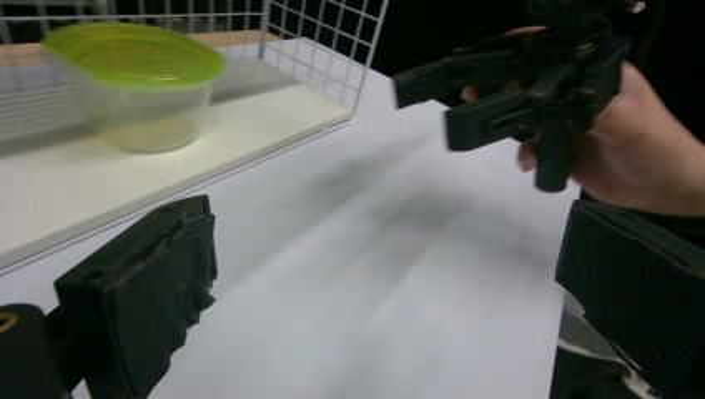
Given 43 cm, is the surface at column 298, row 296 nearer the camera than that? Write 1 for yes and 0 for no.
1
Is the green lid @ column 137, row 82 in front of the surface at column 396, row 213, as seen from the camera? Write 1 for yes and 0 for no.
1
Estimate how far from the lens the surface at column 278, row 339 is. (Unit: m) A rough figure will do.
about 0.19 m
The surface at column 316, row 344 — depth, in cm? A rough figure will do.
about 20 cm
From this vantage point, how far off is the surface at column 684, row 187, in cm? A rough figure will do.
about 22 cm
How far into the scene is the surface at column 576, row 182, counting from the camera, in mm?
about 267 mm
